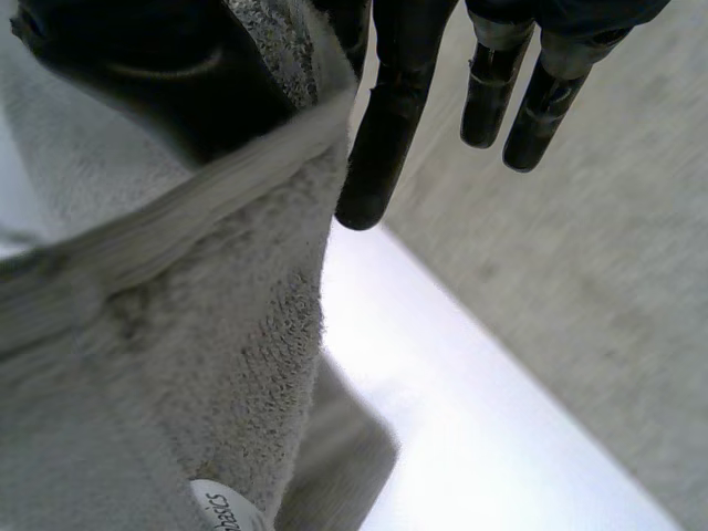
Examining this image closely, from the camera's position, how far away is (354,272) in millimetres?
620

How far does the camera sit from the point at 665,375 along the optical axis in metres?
0.57

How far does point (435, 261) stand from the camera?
73.8 cm

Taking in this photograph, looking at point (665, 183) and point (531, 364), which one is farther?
point (531, 364)

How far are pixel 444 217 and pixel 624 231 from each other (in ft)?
0.85

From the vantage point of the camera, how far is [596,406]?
62.0 centimetres

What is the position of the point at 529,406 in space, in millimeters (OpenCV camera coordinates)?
(251, 203, 608)

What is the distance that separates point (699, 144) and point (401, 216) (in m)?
0.42

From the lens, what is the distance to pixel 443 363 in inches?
22.97

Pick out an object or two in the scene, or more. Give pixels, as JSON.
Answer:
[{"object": "small white label", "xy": [221, 509]}]

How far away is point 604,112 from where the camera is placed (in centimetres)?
58.2

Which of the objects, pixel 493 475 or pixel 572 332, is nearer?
pixel 493 475

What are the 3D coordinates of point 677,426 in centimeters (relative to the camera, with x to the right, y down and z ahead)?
(43.2, 21.7, 56.9)

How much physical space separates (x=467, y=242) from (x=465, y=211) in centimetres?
5.0

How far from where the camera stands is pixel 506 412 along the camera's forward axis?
576 mm

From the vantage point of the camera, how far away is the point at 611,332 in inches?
23.70

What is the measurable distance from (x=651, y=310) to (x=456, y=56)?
46.7 centimetres

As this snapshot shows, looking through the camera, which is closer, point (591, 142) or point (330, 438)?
point (330, 438)
